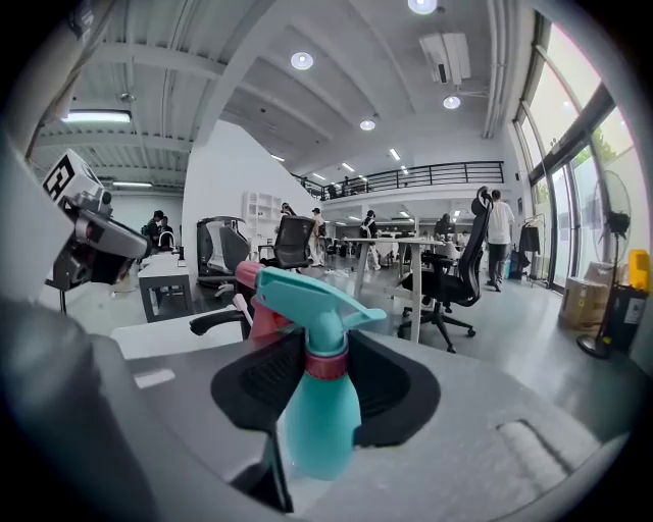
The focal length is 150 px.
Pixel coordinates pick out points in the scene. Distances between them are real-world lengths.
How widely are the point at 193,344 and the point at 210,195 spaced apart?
3.373m

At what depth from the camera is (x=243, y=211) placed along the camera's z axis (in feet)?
10.709

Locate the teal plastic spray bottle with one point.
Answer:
(317, 413)

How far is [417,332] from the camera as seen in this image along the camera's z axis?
77.9cm

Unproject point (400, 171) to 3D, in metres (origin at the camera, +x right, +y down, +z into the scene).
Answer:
(2.831, -3.350, 5.168)

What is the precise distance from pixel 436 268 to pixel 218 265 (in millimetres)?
1927

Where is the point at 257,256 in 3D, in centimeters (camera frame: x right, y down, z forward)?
(-87.2, -2.8, 184.8)

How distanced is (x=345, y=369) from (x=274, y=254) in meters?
1.592

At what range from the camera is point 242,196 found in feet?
10.458

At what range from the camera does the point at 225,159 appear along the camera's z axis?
8.779 ft

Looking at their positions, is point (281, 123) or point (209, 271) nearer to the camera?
point (209, 271)

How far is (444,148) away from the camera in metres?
3.860

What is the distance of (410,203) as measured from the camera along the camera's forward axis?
504.7 cm

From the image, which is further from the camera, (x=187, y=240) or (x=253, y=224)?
(x=253, y=224)

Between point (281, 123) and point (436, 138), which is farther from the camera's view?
point (281, 123)

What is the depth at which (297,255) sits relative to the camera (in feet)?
5.805

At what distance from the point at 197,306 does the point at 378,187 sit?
6539 mm

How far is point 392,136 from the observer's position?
16.474ft
